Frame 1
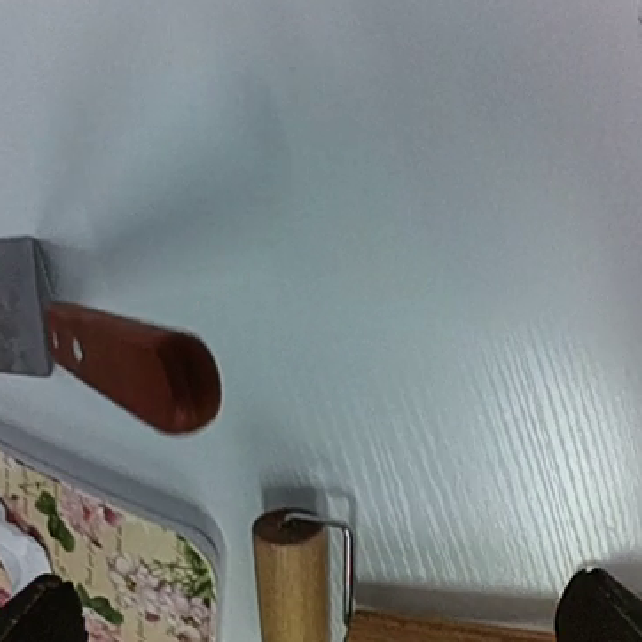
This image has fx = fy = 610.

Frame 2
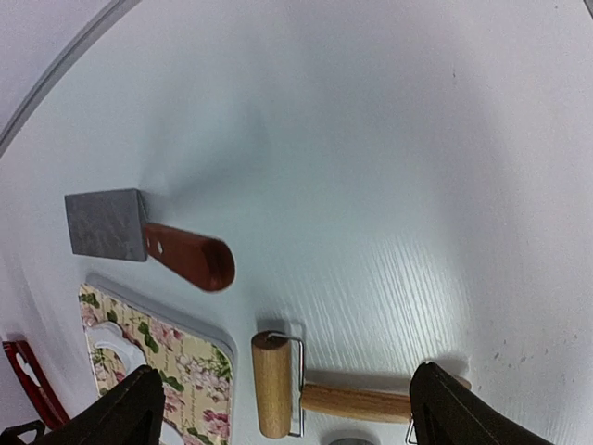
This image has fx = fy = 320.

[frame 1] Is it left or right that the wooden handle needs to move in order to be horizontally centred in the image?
right

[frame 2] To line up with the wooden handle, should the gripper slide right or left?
left

